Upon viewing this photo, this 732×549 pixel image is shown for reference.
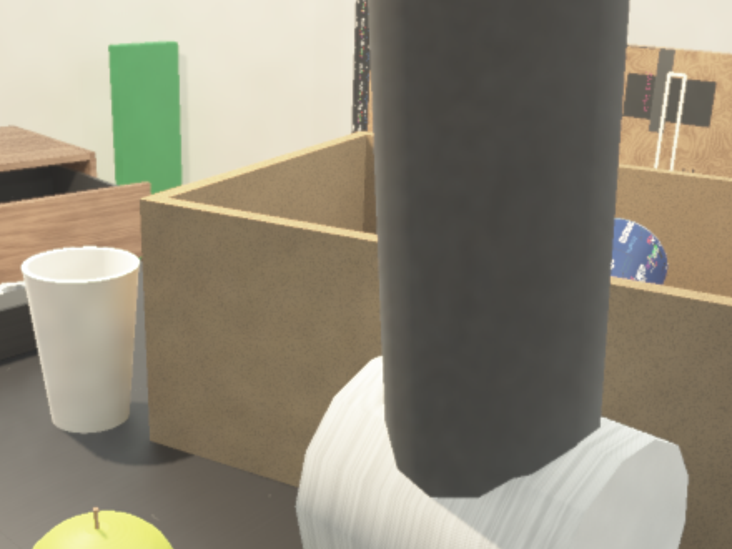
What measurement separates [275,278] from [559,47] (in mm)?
318

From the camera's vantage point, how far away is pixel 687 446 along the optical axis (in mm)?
481

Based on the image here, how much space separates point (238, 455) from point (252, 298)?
0.363ft

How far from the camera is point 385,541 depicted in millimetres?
360

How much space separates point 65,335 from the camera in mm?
631

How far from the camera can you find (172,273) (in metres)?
0.606

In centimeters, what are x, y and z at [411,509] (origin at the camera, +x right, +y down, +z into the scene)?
(1.7, 8.7, 35.3)

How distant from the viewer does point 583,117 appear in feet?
0.958

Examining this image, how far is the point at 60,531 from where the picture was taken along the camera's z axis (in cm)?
43.6

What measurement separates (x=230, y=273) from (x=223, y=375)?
0.069m

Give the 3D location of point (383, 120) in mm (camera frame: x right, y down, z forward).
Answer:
(6, -50, 312)

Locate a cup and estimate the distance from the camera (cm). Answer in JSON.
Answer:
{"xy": [85, 333], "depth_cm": 63.2}

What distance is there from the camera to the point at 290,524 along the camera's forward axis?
0.566 m

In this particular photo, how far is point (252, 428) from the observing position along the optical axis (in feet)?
2.003

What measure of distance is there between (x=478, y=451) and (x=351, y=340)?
0.756ft
